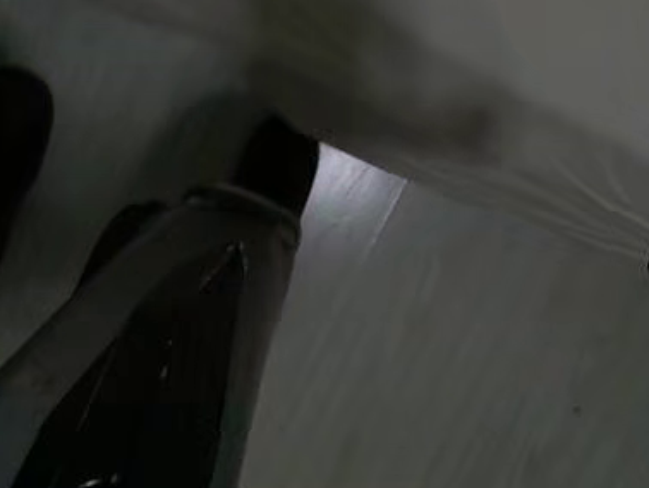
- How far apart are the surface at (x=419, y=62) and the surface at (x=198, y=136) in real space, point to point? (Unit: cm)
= 43.2
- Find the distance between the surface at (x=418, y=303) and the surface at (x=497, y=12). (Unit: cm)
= 49.8
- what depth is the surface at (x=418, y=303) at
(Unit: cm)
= 68.5
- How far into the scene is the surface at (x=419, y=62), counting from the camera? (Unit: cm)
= 21.9
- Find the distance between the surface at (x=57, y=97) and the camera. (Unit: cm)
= 61.6
